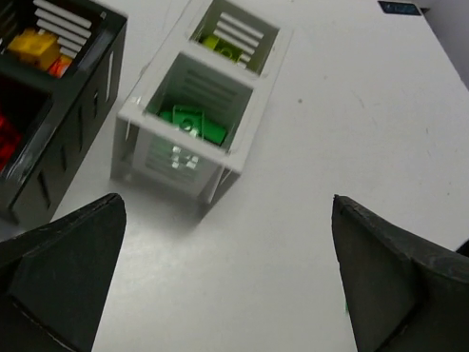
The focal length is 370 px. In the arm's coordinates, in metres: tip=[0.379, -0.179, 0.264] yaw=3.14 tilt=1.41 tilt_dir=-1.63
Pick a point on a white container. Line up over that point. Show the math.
White container: pixel (186, 74)
Going straight down, the gripper lands at: (138, 300)
Offset right in the picture ≈ 0.003 m
Offset up in the picture ≈ 0.185 m
Picture right, in the arm's axes = (cos(yaw), sin(yaw)) = (cos(3.14), sin(3.14)) = (-1.000, 0.002)
Picture up, in the arm's axes = (-sin(yaw), cos(yaw)) = (-0.002, -1.000)
Move = offset right · picture right + offset up · picture up = 0.003 · (-1.000, 0.002) + 0.185 · (-0.002, -1.000) = (-0.003, -0.185) m
Target = tip + move = (0.379, -0.179) + (-0.003, -0.185) = (0.376, -0.364) m
Distance to move = √((-0.003)² + (-0.185)²) = 0.185 m
Lined up before moving (within 0.02 m)? 0.185 ≥ 0.02, so no
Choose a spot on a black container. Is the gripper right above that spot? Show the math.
Black container: pixel (58, 114)
Going straight down, the gripper lands at: (138, 300)
Offset right in the picture ≈ -0.090 m
Offset up in the picture ≈ 0.101 m
Picture right, in the arm's axes = (cos(yaw), sin(yaw)) = (cos(3.14), sin(3.14)) = (-1.000, 0.002)
Picture up, in the arm's axes = (-sin(yaw), cos(yaw)) = (-0.002, -1.000)
Move = offset right · picture right + offset up · picture up = -0.090 · (-1.000, 0.002) + 0.101 · (-0.002, -1.000) = (0.090, -0.101) m
Target = tip + move = (0.379, -0.179) + (0.090, -0.101) = (0.469, -0.280) m
Distance to move = √(0.090² + (-0.101)²) = 0.135 m
Lined up (within 0.02 m)? 0.135 ≥ 0.02, so no
